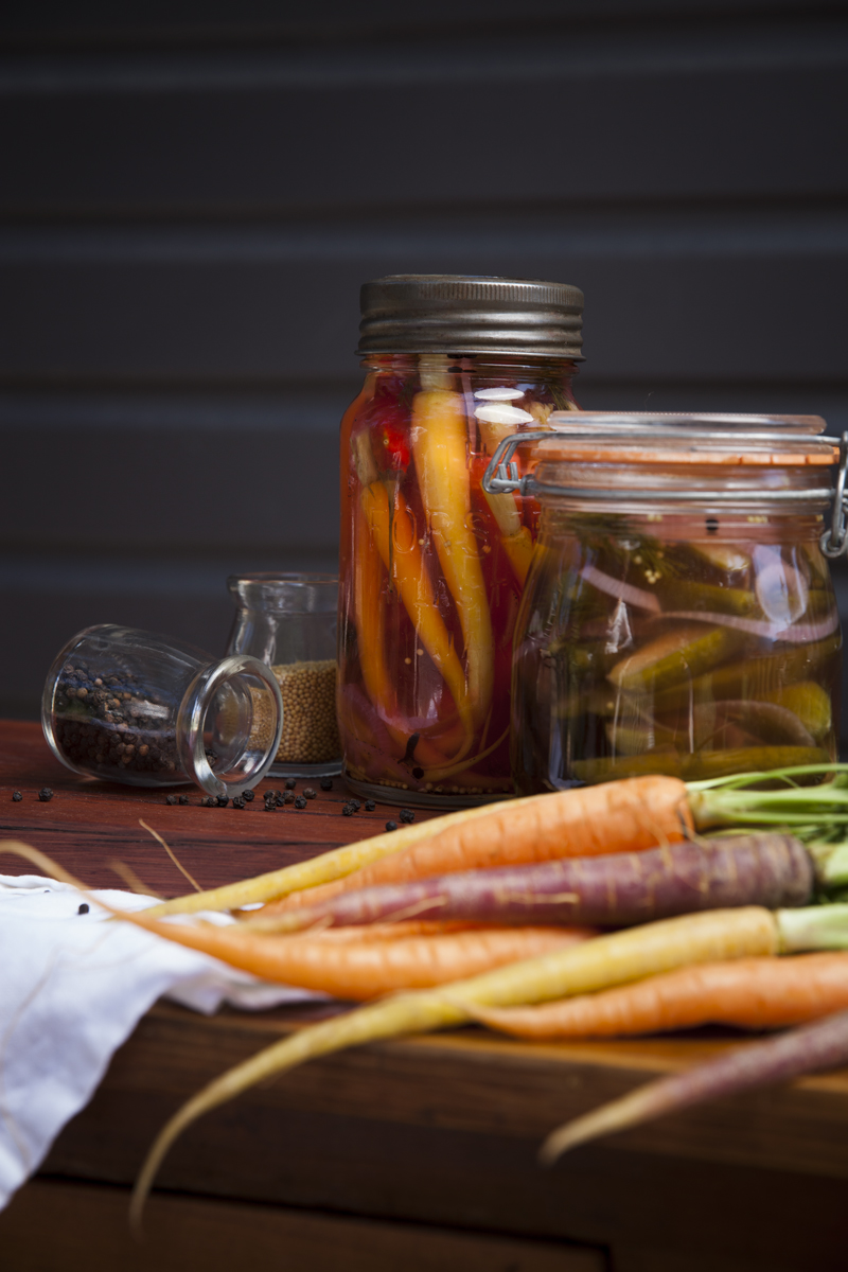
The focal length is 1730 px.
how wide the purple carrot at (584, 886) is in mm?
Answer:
19 millimeters
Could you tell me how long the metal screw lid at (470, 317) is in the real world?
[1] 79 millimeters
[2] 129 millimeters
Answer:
[1] 79 millimeters
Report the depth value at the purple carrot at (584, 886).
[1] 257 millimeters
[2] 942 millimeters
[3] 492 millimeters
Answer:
[3] 492 millimeters
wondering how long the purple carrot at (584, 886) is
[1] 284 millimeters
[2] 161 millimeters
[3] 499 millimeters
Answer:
[2] 161 millimeters
